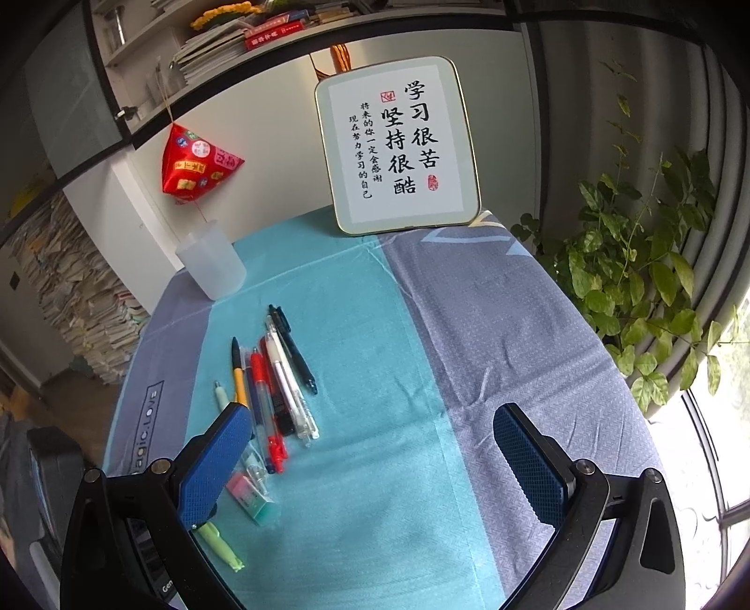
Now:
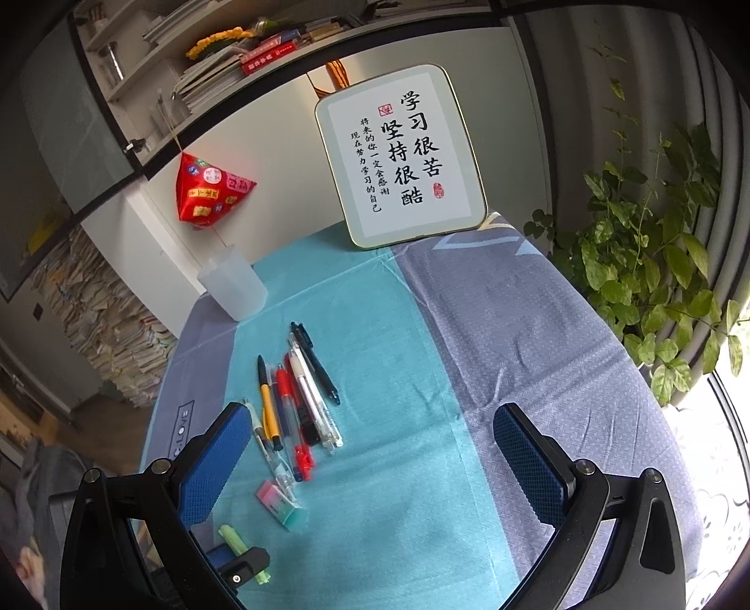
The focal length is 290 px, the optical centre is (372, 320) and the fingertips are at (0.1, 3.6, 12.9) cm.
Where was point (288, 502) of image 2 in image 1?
[259, 495]
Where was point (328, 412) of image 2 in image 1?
[304, 402]
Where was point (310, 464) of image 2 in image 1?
[283, 456]
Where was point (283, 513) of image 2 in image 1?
[254, 506]
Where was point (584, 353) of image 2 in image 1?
[572, 358]
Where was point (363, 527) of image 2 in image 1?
[339, 524]
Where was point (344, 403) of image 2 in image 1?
[322, 393]
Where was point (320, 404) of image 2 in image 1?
[297, 392]
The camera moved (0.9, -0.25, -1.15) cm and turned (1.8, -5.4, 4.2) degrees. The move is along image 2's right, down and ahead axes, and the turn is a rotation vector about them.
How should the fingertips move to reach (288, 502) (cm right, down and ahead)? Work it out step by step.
Same point in image 1: (259, 495)
Lens distortion: too large to triangulate
Depth: about 18.7 cm
Right of the camera: about -6.6 cm
Down from the camera: about 14.2 cm
From the fingertips = (right, down, depth) - fingertips = (-6.6, 14.2, 18.7) - (0.1, 3.6, 12.9) = (-6.7, 10.6, 5.8) cm
Between the fingers? no
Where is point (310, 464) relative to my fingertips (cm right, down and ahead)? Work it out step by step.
Same point in image 1: (283, 456)
Lens distortion: too large to triangulate
Depth: about 21.3 cm
Right of the camera: about -5.1 cm
Down from the camera: about 11.8 cm
From the fingertips = (right, down, depth) - fingertips = (-5.1, 11.8, 21.3) - (0.1, 3.6, 12.9) = (-5.2, 8.2, 8.4) cm
Between the fingers? no
